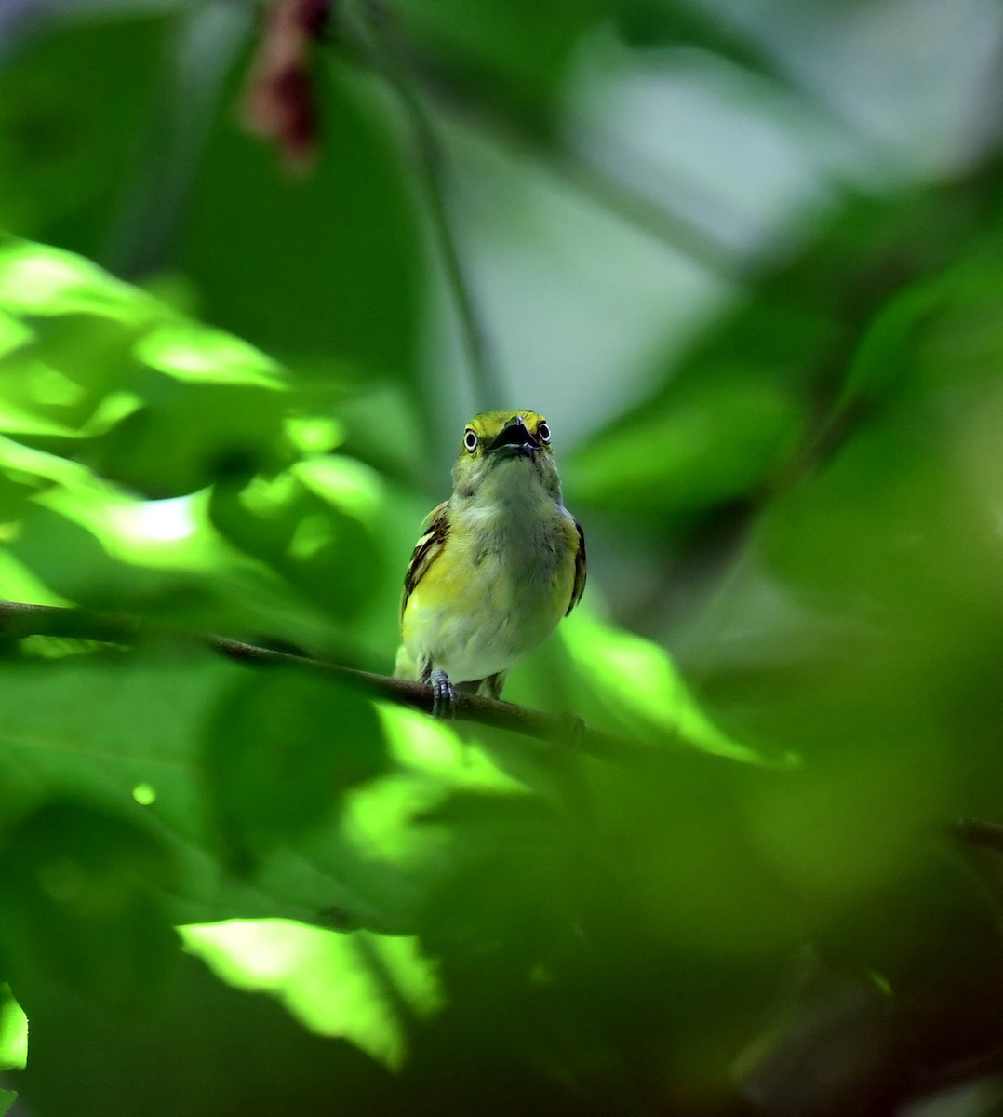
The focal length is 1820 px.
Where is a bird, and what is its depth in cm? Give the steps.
Position in the image: (490, 562)
Endpoints: (444, 716), (535, 412)
Size in the image = sqrt((535 - 444)^2 + (716 - 412)^2) = 317 px
Physical size: about 8.5 cm
Depth = focal length * physical size / size in the image = 1820 * 8.5 / 317 = 48.8 cm
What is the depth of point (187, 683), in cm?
34.3
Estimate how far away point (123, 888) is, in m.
0.342
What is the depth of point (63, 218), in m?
0.548
